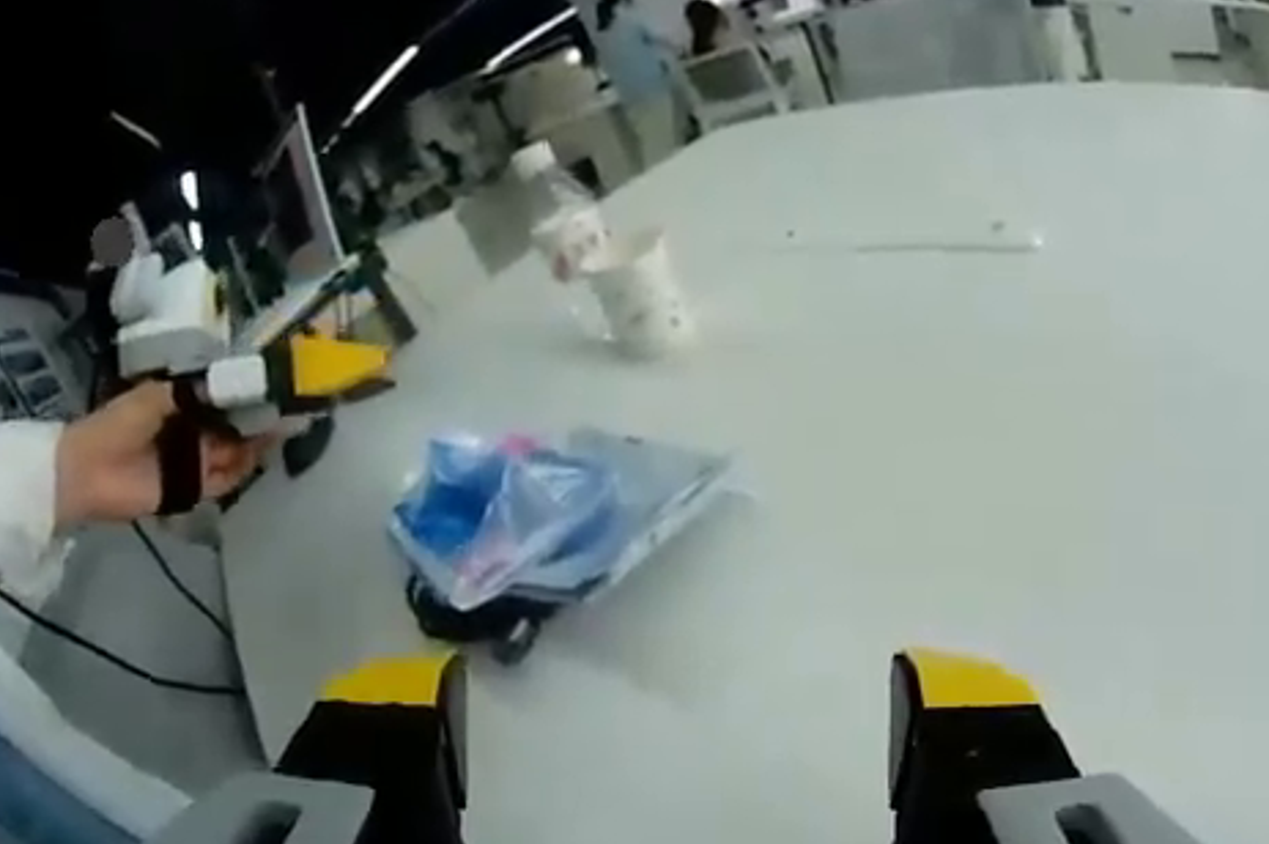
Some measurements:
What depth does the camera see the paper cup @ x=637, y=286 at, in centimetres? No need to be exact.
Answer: Approx. 41 cm
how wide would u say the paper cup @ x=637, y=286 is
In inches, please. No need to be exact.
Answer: Approx. 2 in
